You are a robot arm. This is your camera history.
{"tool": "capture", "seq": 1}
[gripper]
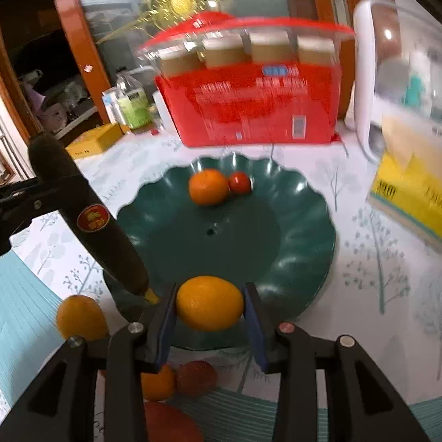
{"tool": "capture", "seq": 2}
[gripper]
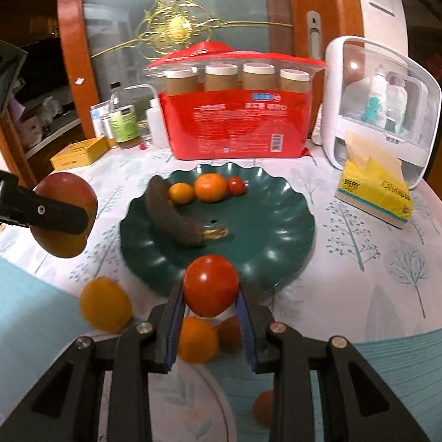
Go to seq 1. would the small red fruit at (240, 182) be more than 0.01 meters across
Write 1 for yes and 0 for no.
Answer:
1
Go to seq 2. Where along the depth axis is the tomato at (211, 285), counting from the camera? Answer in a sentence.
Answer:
The z-distance from the camera to the tomato at (211, 285) is 0.102 meters.
